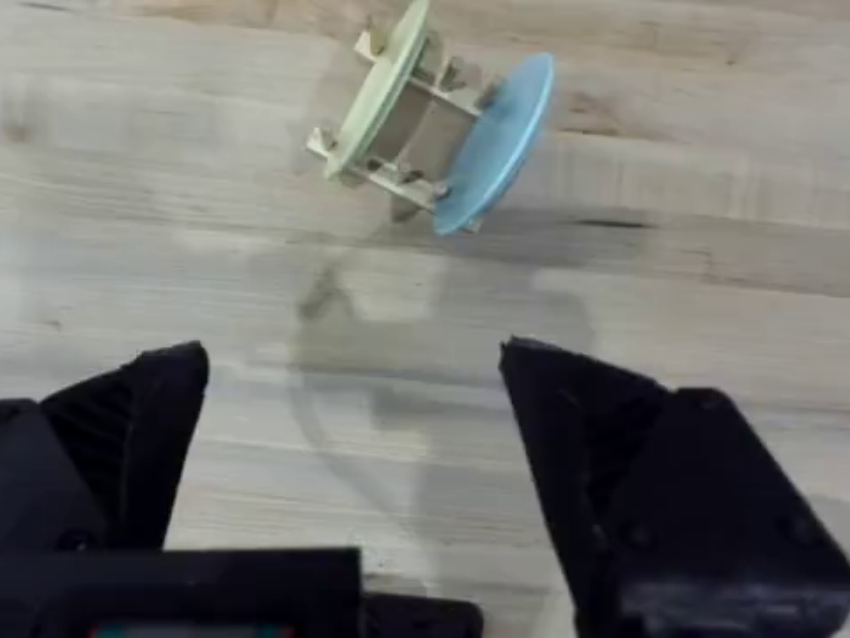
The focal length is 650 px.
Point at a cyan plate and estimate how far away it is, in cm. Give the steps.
Pixel: (489, 160)
Edge pixels: (449, 232), (548, 55)
Span in pixels = √((548 - 449)² + (232 - 55)²) = 203 px
Real span ≈ 10.6 cm
Depth = focal length × real span / span in pixels = 650 × 10.6 / 203 = 33.9 cm
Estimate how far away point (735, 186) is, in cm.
43.8
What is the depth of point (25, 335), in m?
0.45
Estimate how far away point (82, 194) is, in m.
0.44
